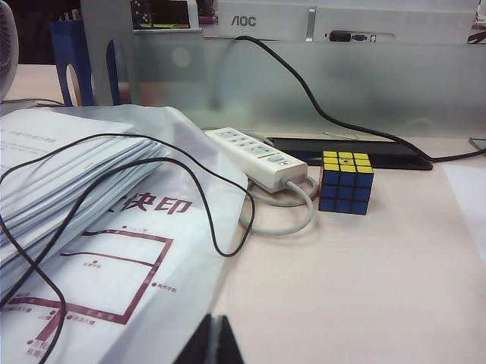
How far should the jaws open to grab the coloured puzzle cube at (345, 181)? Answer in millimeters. 57 millimeters.
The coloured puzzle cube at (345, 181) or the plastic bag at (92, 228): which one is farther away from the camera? The coloured puzzle cube.
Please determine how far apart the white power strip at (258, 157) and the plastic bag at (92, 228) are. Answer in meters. 0.22 meters.
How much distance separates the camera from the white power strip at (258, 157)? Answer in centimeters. 47 centimeters.
